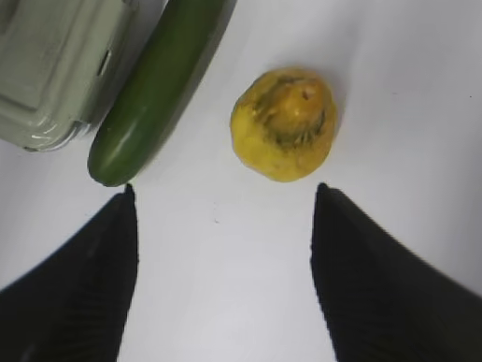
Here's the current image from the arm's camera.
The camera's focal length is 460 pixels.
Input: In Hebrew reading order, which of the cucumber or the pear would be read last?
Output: the cucumber
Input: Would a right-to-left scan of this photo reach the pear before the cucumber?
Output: yes
